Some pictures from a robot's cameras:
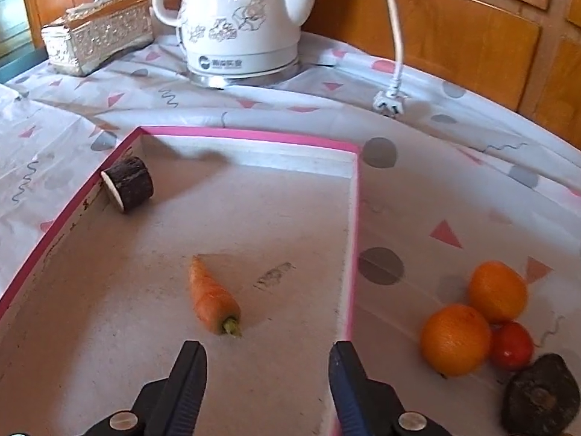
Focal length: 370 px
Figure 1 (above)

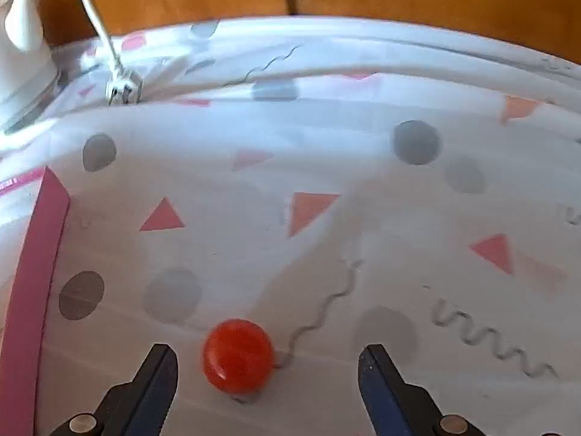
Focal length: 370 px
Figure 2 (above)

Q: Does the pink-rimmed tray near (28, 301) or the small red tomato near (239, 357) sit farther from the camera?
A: pink-rimmed tray
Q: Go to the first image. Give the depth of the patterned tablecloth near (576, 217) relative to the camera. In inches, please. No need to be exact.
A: 10
